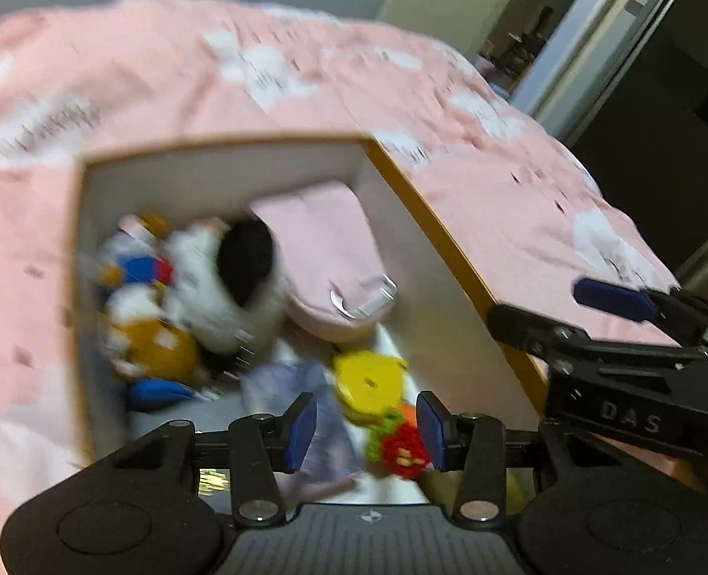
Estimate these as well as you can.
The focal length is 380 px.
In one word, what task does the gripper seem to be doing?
Picking
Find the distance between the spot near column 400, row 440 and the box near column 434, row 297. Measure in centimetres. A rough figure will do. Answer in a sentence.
My estimate is 10 cm.
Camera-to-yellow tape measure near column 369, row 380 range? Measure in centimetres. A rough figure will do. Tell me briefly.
25 cm, roughly.
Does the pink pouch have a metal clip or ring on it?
Yes, it does
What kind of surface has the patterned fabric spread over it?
Apparently a bed
